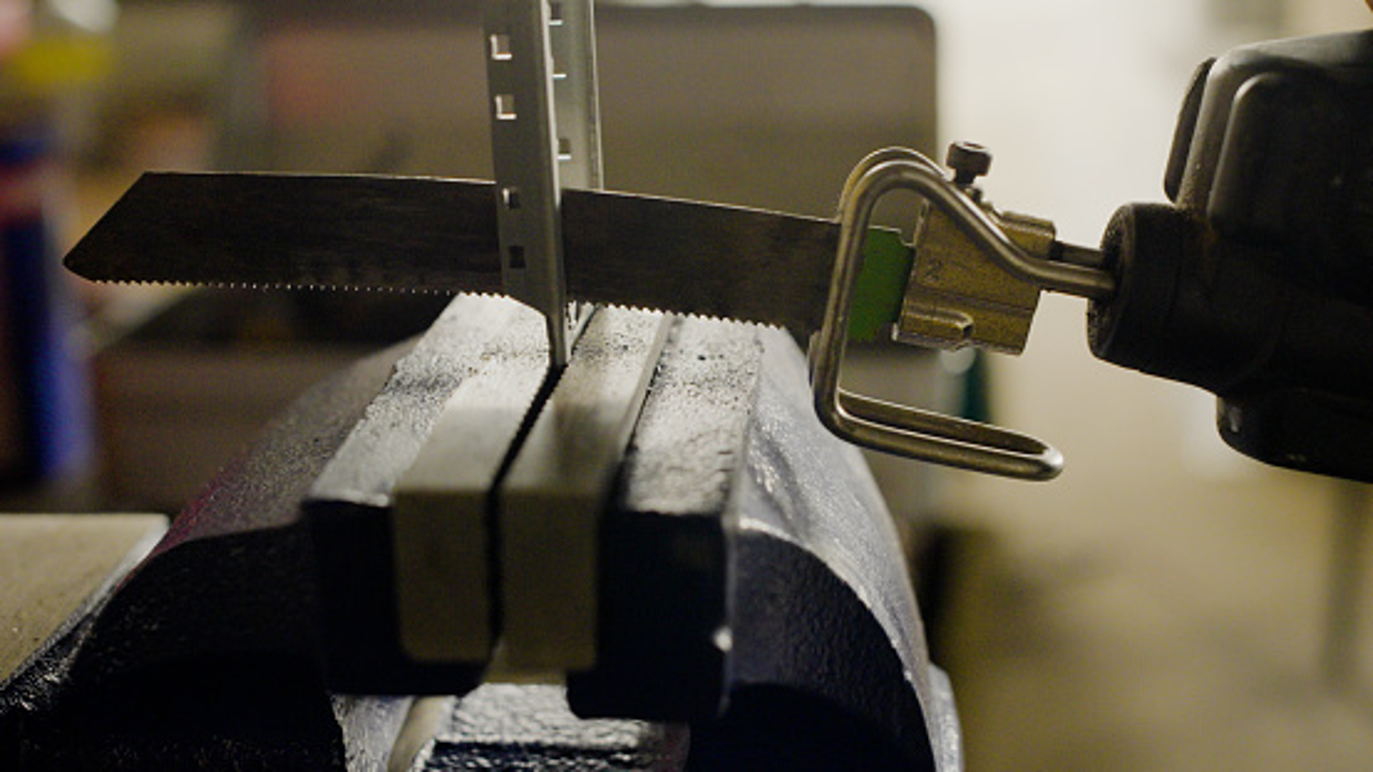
How far away does the metal saw blade at pixel (453,242) sit from the point where this was shot? Reply in plain English.
32.5 centimetres, roughly.

What distance separates the point at (592,259) from the camera? Reply in plain English.
Close to 32.1 centimetres.

What's the depth to the point at (155,634)? Reply in plain English.
The depth is 30.4 centimetres.

